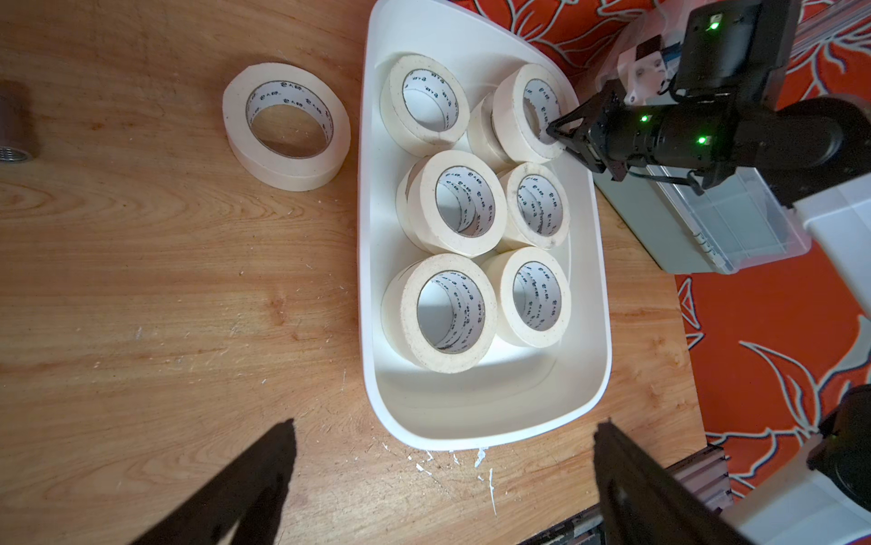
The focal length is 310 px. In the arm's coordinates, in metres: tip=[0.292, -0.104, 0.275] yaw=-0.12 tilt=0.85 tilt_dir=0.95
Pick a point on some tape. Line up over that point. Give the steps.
Tape: at (270, 84)
Where the gripper would land: (320, 374)
Offset right in the image ≈ -0.077 m
Offset up in the image ≈ 0.267 m
Image right, in the arm's axes = (cos(yaw), sin(yaw)) = (cos(-0.12), sin(-0.12)) = (0.993, -0.120)
Image up, in the arm's axes = (-sin(yaw), cos(yaw)) = (0.120, 0.993)
Move = offset right × image right + offset up × image up = -0.077 × (0.993, -0.120) + 0.267 × (0.120, 0.993) = (-0.044, 0.274) m
Target = tip + move = (0.292, -0.104) + (-0.044, 0.274) = (0.248, 0.170) m
Distance to move = √((-0.044)² + 0.274²) = 0.278 m
Already lined up (within 0.02 m)? 0.278 ≥ 0.02, so no
